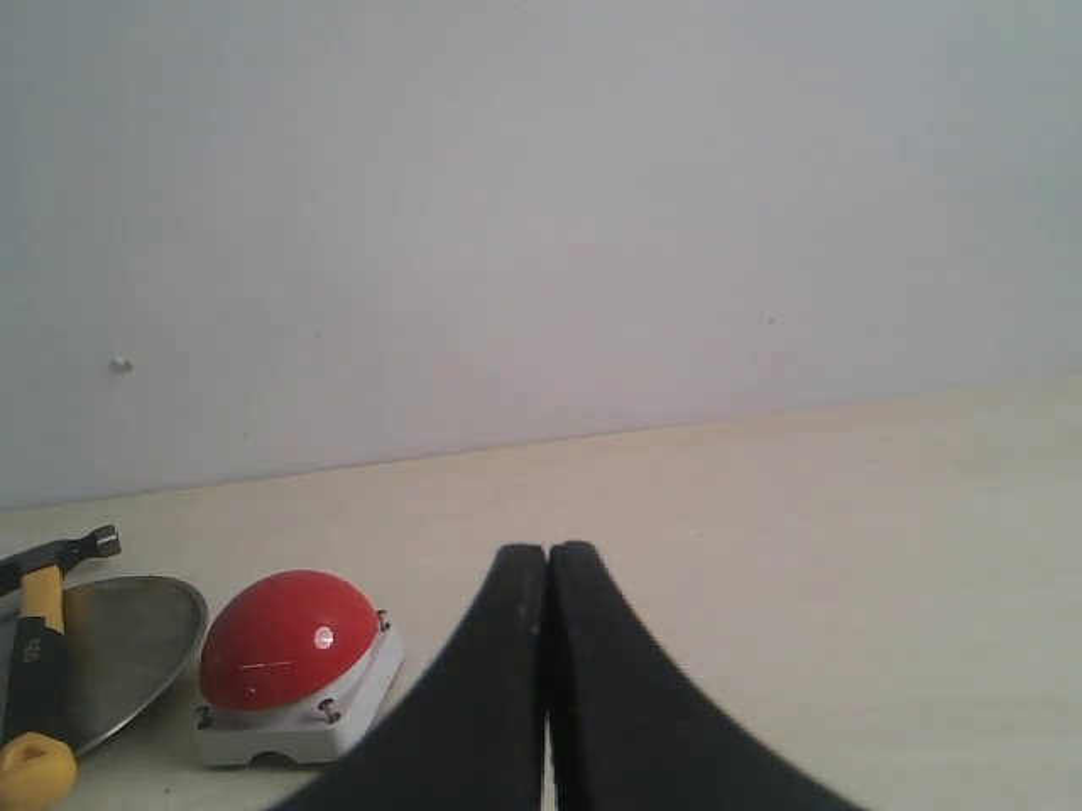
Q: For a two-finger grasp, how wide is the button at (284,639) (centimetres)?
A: About 10.1 centimetres, judging by the image.
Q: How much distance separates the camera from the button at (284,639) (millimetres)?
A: About 409 millimetres from the camera.
